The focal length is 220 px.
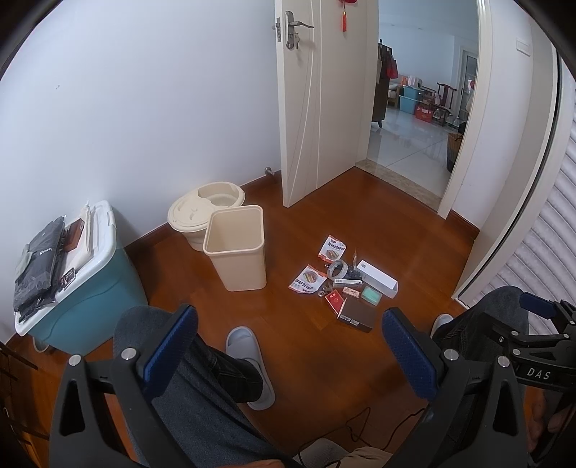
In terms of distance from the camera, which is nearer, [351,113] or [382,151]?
[351,113]

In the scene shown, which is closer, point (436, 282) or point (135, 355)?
point (135, 355)

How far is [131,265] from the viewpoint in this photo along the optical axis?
2.694 feet

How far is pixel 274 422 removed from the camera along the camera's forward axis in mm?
516

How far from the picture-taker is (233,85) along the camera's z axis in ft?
2.737

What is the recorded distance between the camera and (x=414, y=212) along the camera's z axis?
1.224 metres

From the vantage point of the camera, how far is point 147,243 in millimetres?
1009

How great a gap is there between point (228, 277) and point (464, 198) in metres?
1.433

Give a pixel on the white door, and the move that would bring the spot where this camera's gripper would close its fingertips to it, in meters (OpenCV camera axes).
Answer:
[324,97], offset (0.181, -0.734, 0.759)

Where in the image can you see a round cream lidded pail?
(205, 211)

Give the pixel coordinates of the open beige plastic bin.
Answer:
(236, 248)

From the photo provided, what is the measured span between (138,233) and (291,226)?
801 millimetres

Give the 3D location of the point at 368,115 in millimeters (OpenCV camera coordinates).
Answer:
(606, -941, 1361)

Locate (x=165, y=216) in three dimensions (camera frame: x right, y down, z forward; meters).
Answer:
(-0.632, -0.135, 1.020)

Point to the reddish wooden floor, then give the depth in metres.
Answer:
(324, 360), 0.665 metres

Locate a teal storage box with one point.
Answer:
[79, 288]

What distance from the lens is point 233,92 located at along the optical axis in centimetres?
85.9

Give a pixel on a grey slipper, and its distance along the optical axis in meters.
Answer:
(242, 346), 0.636 meters

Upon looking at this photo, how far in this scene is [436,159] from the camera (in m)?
1.925

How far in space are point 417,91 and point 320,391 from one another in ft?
17.650

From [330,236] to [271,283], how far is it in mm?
377

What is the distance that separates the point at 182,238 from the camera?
107.5 cm

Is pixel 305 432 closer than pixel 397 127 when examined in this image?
Yes
